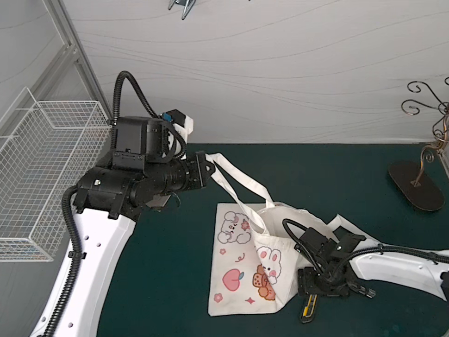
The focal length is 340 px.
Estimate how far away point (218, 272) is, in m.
0.919
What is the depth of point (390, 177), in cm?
113.2
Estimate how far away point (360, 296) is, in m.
0.885
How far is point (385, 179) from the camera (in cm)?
117.2
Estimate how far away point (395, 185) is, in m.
1.110
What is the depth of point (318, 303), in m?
0.862
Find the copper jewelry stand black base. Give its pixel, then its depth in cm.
(405, 176), 111.1 cm
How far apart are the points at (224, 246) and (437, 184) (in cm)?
71.2
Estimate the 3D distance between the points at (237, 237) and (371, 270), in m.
0.486
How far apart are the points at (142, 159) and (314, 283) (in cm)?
48.6
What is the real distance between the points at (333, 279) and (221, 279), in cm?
36.3
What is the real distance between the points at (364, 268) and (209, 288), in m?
0.460
